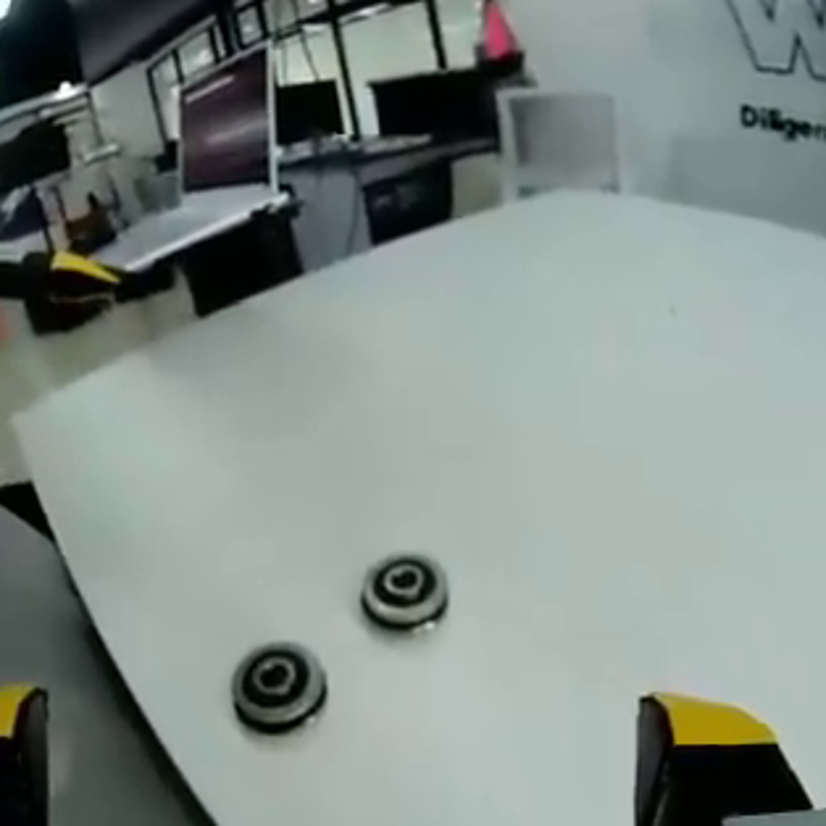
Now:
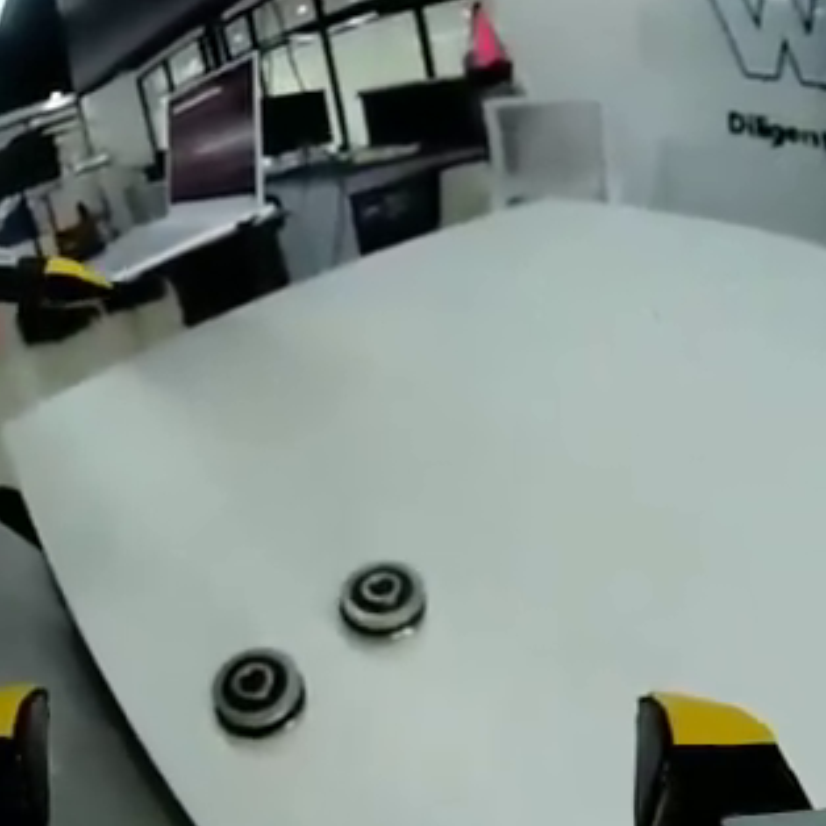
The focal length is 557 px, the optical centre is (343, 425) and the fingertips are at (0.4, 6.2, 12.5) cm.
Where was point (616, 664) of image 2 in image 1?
[631, 658]
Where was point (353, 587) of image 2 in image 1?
[375, 580]
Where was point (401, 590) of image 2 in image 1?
[423, 583]
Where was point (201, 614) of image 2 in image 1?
[216, 607]
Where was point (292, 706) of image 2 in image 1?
[313, 702]
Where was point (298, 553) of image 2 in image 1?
[313, 545]
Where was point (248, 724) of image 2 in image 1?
[268, 720]
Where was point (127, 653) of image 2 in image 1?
[143, 647]
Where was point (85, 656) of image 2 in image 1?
[100, 649]
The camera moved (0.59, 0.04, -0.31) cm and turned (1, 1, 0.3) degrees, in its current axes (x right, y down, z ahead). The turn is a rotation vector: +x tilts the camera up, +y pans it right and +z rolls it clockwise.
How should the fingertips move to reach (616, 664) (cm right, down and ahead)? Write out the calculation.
In image 1: (631, 658)
Lens distortion: too large to triangulate
Depth ~ 22.1 cm
Right of the camera ~ 12.8 cm
Down from the camera ~ 11.2 cm
Offset = (right, down, depth) - fingertips = (12.8, 11.2, 22.1) - (0.4, 6.2, 12.5) = (12.4, 5.0, 9.6) cm
If I closed now, would that point be between the fingertips? no
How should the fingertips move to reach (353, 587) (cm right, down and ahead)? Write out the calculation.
In image 1: (375, 580)
Lens distortion: too large to triangulate
Depth ~ 27.2 cm
Right of the camera ~ 0.5 cm
Down from the camera ~ 8.2 cm
Offset = (right, down, depth) - fingertips = (0.5, 8.2, 27.2) - (0.4, 6.2, 12.5) = (0.1, 2.0, 14.7) cm
If I closed now, would that point be between the fingertips? no
